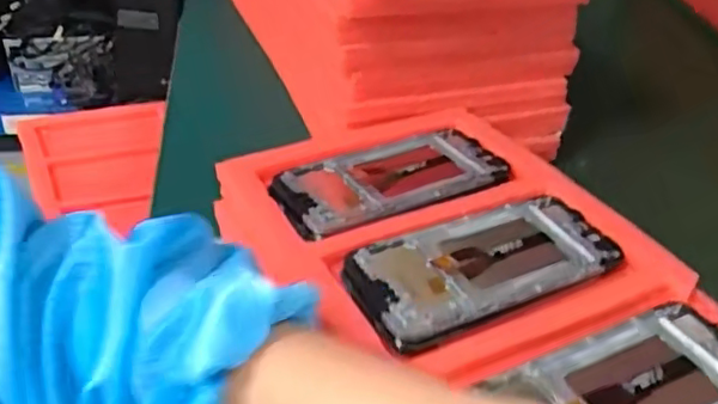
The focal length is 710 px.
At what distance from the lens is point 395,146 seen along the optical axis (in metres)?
0.521

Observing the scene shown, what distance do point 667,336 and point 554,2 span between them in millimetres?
297

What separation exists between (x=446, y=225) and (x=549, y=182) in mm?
90

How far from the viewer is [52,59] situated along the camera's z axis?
1.968 m

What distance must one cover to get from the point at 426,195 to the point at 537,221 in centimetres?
7.3

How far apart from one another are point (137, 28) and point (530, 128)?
1.458m

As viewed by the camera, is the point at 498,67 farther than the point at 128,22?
No

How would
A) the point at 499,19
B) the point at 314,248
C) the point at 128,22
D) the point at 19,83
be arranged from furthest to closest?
the point at 19,83 → the point at 128,22 → the point at 499,19 → the point at 314,248

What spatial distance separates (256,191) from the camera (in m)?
0.487

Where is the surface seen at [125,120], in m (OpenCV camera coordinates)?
(-0.336, -0.118, 1.022)

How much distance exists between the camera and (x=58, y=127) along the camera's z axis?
99.6 cm

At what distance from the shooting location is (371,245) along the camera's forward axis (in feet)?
1.383

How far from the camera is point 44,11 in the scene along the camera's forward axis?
1.974 m

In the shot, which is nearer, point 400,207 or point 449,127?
point 400,207

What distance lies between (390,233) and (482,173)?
0.105 meters

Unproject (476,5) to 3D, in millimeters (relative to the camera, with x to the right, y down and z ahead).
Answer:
(90, -150, 542)

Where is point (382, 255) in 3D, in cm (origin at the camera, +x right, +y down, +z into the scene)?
(1.4, 3.1, 42.0)

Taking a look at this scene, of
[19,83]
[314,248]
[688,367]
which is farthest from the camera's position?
[19,83]

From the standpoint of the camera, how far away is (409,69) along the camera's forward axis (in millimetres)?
576

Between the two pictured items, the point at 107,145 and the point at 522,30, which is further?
the point at 107,145

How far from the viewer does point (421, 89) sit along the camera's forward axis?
592 millimetres

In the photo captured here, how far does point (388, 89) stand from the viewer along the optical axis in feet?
1.925

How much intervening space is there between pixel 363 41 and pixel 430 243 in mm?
194
